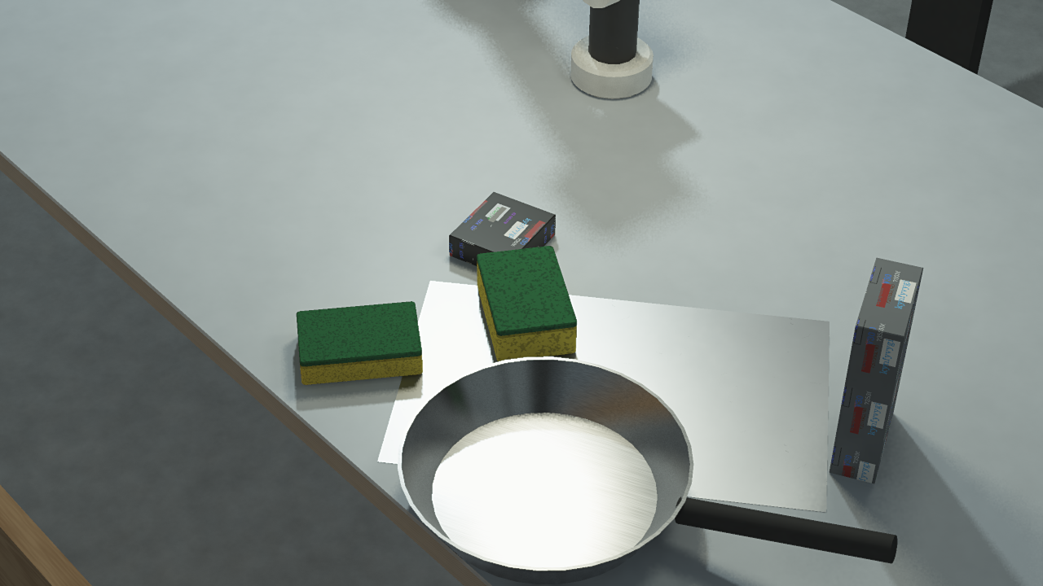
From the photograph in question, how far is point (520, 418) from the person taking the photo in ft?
4.89

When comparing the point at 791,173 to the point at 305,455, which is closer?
the point at 791,173

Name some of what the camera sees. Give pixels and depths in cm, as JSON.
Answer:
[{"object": "sponge", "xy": [358, 343], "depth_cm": 152.6}, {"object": "pan", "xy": [571, 474], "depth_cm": 144.0}]

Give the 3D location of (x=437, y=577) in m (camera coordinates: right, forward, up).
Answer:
(-0.125, 2.547, -0.421)

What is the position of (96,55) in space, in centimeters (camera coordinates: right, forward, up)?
(-47.6, 193.0, 26.6)

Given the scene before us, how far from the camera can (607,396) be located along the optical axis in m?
1.48

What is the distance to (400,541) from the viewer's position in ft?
8.53

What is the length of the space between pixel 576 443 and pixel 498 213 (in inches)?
11.78

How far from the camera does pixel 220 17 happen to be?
6.543 feet

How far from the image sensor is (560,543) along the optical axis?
1.38 m

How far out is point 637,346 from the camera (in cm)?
156.8

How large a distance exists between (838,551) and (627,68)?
2.332 feet

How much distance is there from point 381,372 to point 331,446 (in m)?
0.09

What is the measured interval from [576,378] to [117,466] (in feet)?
4.65

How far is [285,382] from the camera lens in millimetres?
1528

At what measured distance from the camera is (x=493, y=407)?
1.49 metres

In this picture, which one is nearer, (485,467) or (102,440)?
(485,467)

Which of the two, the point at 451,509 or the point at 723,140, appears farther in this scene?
the point at 723,140
